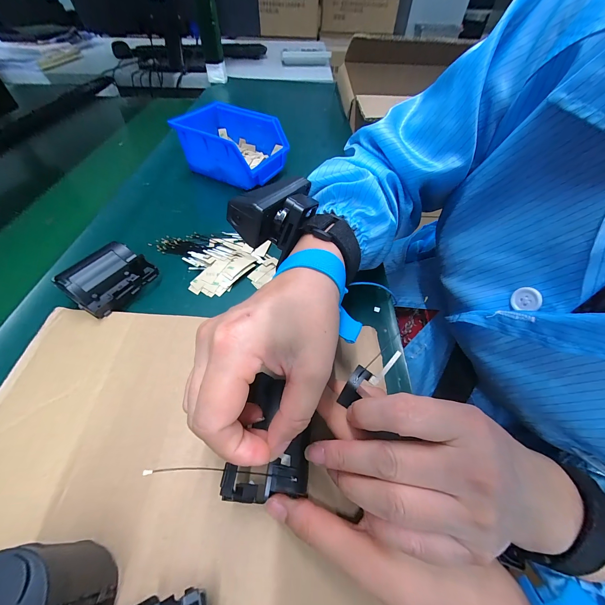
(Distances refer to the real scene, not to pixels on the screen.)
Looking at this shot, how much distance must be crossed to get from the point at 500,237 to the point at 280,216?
176 mm

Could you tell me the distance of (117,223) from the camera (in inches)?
13.08

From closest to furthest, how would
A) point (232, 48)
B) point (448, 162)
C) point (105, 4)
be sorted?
1. point (448, 162)
2. point (105, 4)
3. point (232, 48)

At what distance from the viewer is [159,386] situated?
0.691 feet

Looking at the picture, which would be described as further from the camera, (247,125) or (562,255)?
(247,125)

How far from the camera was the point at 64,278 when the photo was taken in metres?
0.225

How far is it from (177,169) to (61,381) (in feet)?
1.178

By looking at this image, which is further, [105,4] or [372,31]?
[372,31]

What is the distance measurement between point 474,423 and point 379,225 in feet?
0.473

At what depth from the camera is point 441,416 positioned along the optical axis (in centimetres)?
13.0

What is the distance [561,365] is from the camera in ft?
0.582

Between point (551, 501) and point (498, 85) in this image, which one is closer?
point (551, 501)

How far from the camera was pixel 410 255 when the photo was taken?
371 mm

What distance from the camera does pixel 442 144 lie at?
0.210 metres

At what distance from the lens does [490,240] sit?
0.709 feet

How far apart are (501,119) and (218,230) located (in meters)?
0.291

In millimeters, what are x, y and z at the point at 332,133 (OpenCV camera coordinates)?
(64, -366, 567)

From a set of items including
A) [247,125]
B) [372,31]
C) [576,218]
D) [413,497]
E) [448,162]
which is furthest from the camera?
[372,31]

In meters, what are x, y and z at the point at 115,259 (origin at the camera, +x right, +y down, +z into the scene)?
(-0.178, -0.041, 0.249)

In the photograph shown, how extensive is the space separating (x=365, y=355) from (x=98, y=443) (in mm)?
215

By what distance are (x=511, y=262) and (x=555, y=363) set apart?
7.8 cm

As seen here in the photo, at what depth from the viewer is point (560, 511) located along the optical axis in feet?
0.493

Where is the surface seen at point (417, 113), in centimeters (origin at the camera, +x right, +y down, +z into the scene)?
(10.4, -17.1, 23.7)
